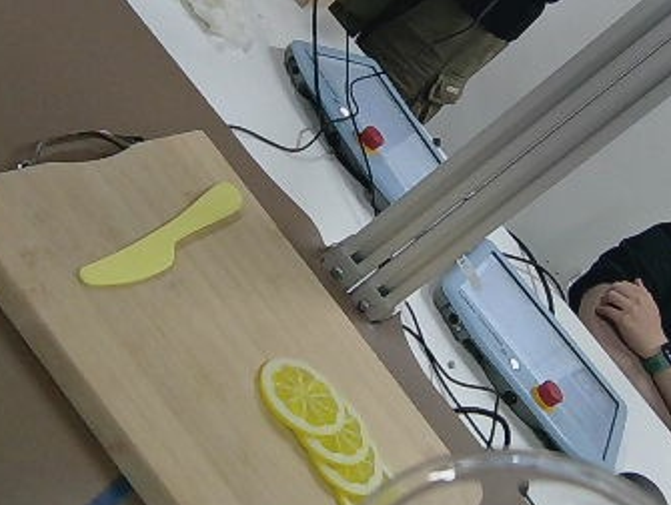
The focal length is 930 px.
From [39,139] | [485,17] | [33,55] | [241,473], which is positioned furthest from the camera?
[485,17]

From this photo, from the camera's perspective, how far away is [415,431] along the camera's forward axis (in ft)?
2.111

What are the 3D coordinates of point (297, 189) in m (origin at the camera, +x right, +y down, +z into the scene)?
(-0.040, -0.067, 0.992)

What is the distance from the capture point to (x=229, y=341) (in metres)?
0.558

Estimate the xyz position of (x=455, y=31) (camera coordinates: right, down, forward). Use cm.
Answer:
(21.2, -39.3, 161.1)

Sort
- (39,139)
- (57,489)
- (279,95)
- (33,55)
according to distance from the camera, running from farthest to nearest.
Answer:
(279,95) > (33,55) > (39,139) > (57,489)

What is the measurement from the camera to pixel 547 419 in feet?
3.367

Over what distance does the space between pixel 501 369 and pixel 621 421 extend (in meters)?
0.242

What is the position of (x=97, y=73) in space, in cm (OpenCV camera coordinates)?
(-16.6, -12.6, 66.0)

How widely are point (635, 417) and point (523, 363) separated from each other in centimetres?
33.7

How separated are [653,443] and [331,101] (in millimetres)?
667

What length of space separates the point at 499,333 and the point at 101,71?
1.925ft

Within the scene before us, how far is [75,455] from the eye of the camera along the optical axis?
458 mm

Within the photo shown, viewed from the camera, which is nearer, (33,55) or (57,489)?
(57,489)

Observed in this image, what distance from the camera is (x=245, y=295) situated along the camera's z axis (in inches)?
23.44

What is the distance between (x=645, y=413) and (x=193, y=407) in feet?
3.304

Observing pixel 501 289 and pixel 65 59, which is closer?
pixel 65 59

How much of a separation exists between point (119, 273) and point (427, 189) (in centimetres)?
23.9

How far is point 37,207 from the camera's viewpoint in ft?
1.675

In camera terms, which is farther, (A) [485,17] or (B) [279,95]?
(A) [485,17]

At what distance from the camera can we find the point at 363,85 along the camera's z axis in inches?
48.38

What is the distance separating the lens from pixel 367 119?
1160mm

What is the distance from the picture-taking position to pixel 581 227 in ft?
8.370
